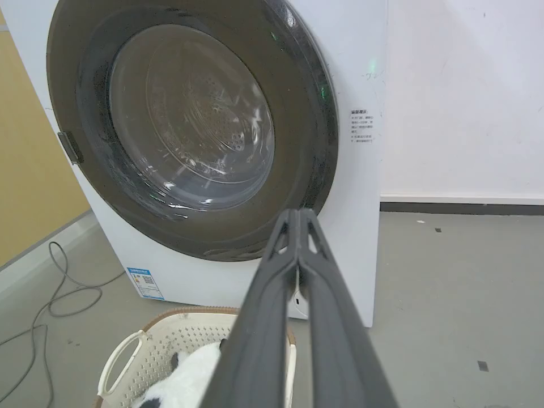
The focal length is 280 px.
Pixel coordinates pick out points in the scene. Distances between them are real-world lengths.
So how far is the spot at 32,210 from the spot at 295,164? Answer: around 1100 mm
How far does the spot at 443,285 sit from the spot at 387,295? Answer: around 152 mm
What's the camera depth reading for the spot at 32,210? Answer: around 1039 mm
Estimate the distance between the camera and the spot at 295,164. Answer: around 412 mm
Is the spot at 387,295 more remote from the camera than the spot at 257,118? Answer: yes
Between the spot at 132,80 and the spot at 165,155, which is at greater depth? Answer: the spot at 165,155
